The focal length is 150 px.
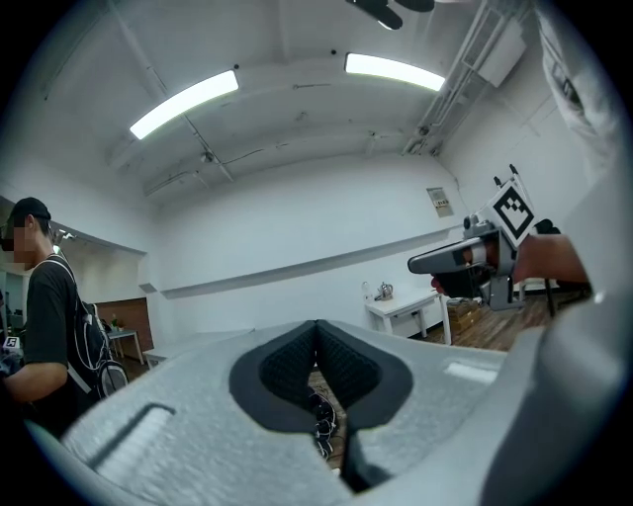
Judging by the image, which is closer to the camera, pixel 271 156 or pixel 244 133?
pixel 244 133

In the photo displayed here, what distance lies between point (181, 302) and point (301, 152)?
3101 millimetres

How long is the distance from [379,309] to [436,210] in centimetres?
199.6

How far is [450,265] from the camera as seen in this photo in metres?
0.154

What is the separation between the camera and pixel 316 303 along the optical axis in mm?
1911

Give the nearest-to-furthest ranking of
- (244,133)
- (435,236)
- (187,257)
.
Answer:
(244,133), (187,257), (435,236)

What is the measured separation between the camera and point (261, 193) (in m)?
2.104

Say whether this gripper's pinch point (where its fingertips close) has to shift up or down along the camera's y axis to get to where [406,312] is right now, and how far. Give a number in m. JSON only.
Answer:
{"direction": "down", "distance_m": 0.605}

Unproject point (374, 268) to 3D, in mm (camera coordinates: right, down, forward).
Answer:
(811, 253, 2008)

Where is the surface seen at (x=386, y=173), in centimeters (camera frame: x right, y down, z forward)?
(116.6, -128.7, 221.1)

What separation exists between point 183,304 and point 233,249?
1359 mm

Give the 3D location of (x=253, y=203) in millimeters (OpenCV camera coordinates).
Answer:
(-925, -700, 2067)

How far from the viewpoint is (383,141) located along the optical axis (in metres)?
2.102

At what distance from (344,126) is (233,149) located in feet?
5.647

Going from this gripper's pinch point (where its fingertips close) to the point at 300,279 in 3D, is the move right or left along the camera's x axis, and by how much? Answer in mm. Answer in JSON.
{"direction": "left", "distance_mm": 225}

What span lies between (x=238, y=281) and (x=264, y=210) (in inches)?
42.08

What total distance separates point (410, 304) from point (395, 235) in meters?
1.007

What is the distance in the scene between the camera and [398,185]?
2163 mm

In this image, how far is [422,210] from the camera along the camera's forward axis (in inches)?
81.55

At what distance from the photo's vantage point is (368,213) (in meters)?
2.036

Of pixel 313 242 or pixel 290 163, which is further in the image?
pixel 290 163

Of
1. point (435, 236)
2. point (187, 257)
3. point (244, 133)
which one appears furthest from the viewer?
point (435, 236)

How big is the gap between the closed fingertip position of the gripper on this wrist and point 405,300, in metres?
1.786

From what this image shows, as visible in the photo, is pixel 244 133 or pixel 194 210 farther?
pixel 194 210

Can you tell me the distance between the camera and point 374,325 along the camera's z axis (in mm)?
1838

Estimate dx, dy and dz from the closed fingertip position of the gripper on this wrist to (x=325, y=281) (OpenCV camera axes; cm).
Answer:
(12.0, 36.1, 186.3)

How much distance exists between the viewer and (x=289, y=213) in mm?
2027
